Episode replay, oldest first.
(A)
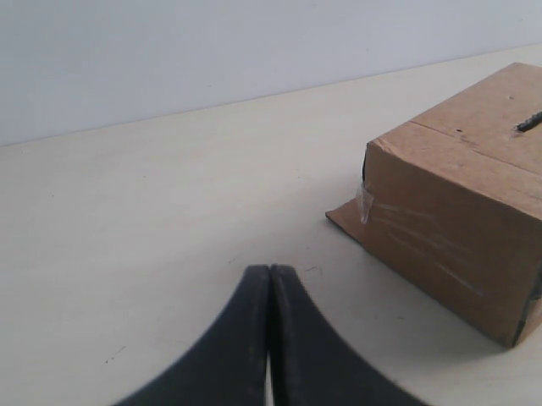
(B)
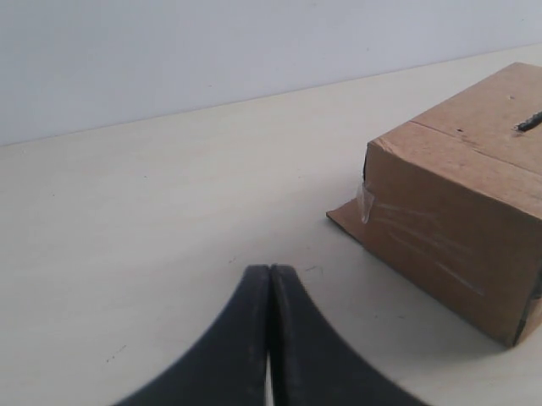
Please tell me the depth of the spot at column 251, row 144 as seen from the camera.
54.5 cm
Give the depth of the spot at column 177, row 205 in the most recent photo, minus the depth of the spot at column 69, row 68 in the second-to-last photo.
-13.7 cm
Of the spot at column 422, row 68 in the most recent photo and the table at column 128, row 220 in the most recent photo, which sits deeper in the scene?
The spot at column 422, row 68 in the most recent photo
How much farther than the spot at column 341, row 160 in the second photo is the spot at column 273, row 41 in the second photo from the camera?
13.2 cm
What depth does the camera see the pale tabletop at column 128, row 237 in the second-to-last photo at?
42.5 cm
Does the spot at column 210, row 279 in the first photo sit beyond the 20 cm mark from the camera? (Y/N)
Y
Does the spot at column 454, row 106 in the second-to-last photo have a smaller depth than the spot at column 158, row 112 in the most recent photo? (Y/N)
Y
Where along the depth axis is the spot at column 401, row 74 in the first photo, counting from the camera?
66.1 cm
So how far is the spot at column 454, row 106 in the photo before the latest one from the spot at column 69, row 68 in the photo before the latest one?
51.3 cm
